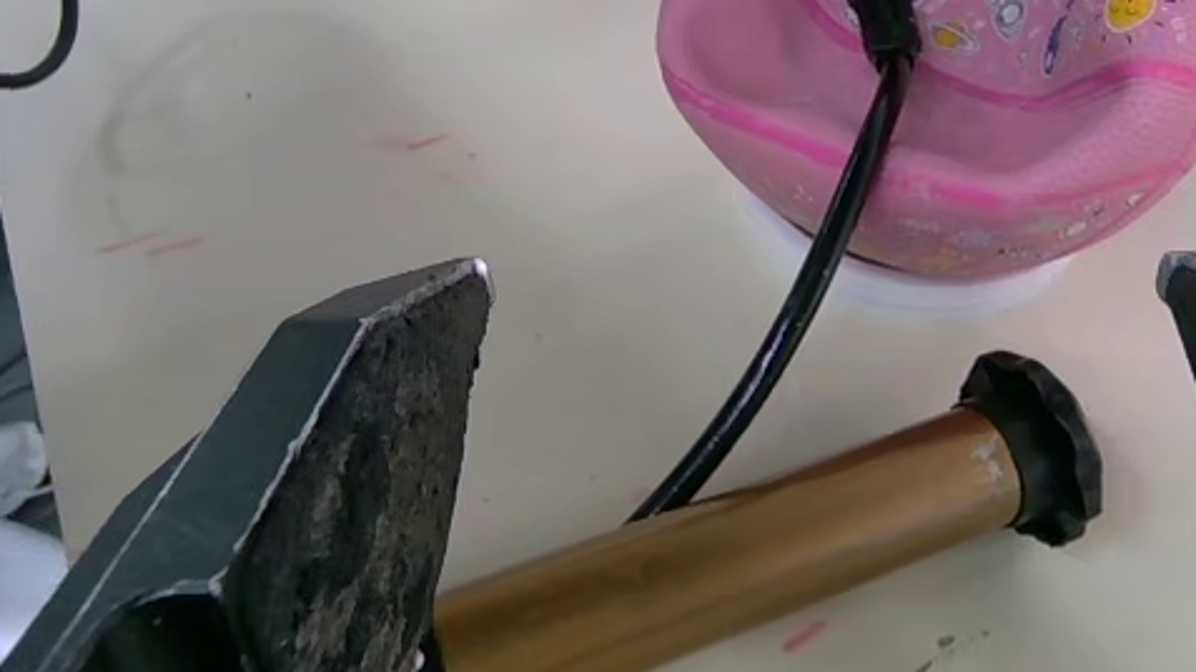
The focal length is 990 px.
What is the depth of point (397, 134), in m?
0.368
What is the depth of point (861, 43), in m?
0.293
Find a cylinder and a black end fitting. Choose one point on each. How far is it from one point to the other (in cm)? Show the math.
Cylinder: pixel (557, 628), depth ≈ 18.7 cm
Black end fitting: pixel (1009, 389), depth ≈ 22.9 cm
Gap in the image plane ≈ 10.5 cm
Depth gap = 22.9 - 18.7 = 4.2 cm
Distance = √(gap in the image plane² + depth gap²) = √(10.5² + 4.2²) = 11.3 cm
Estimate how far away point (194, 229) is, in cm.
32.9
